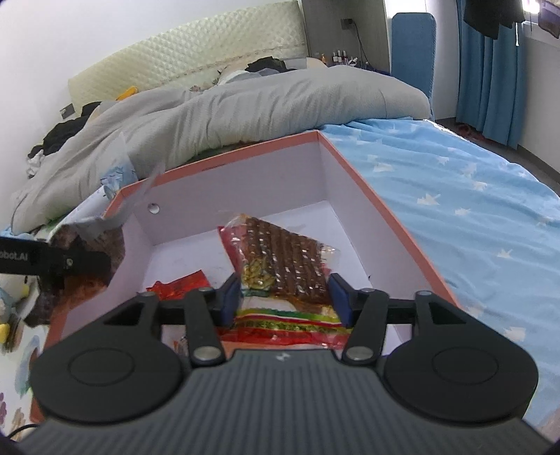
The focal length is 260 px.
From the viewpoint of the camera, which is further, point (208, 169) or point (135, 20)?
point (135, 20)

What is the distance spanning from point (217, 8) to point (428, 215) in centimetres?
188.4

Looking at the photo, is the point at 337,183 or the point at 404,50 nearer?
the point at 337,183

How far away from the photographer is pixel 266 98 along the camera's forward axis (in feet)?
2.035

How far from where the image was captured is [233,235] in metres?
0.142

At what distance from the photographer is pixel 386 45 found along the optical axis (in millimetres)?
1302

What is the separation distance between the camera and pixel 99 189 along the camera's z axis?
0.448m

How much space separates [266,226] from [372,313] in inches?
3.47

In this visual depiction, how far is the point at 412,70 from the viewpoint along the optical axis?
121.4 cm

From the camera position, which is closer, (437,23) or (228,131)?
(228,131)

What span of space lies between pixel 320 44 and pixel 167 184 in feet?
5.833

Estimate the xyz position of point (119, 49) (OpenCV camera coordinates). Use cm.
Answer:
(-119.8, -121.9, 131.2)

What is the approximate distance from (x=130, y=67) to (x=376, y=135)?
1740 mm

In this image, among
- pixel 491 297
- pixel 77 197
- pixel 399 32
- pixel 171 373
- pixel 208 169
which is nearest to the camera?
pixel 171 373

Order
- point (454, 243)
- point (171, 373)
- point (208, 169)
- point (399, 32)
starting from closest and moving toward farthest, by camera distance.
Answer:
point (171, 373)
point (454, 243)
point (208, 169)
point (399, 32)

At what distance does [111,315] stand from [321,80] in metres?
0.719

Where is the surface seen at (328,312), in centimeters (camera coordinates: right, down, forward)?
(2.4, 5.0, 12.9)

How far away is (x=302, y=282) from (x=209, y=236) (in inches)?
11.24

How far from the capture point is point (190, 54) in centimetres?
143.4

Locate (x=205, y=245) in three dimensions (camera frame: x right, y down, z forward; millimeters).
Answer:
(-117, 43, 378)

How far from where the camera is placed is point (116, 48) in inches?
51.14

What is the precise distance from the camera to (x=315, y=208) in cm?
39.3

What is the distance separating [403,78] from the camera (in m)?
1.316
